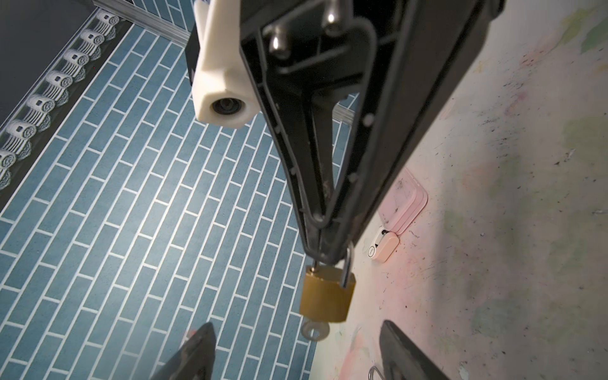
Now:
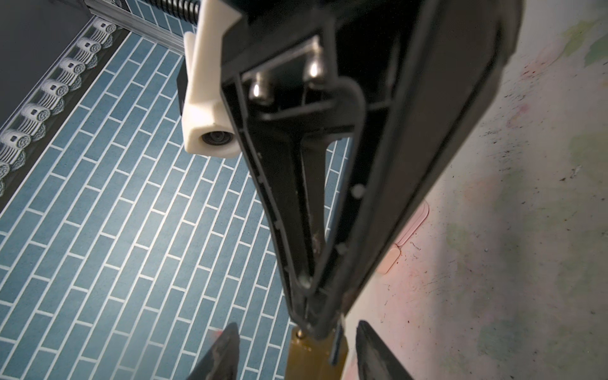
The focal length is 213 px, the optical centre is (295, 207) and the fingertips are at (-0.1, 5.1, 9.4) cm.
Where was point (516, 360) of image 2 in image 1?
[507, 336]
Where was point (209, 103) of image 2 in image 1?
[221, 69]
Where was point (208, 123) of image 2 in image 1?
[220, 90]
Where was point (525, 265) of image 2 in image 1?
[519, 246]
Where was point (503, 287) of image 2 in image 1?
[497, 268]
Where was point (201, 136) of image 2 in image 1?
[212, 103]
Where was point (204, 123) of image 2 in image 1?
[216, 89]
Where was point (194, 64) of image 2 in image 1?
[208, 29]
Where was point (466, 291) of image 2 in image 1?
[462, 274]
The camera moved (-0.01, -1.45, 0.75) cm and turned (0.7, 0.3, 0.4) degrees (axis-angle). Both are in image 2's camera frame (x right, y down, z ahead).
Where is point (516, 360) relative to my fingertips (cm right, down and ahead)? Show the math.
In image 1: (507, 336)
Lens distortion: small, but non-square pixels can throw off triangulation
Depth by eye ≈ 19.4 cm
Right of the camera ≈ 20.2 cm
Down from the camera ≈ 13.0 cm
From the fingertips = (right, down, depth) - fingertips = (20.2, 13.0, 19.4) - (-0.1, 5.1, 9.4) = (20.3, 7.9, 10.0) cm
If I closed now, would that point be between the fingertips? no
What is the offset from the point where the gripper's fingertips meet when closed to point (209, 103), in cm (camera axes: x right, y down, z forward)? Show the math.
In image 1: (221, 69)
Lens distortion: small, but non-square pixels can throw off triangulation
Depth by eye ≈ 10.3 cm
Right of the camera ≈ -4.2 cm
Down from the camera ≈ -4.7 cm
From the fingertips = (right, down, depth) - fingertips = (-4.2, -4.7, 10.3) - (-0.1, 5.1, 9.4) = (-4.1, -9.8, 0.9) cm
If I closed now, would that point be between the fingertips? no
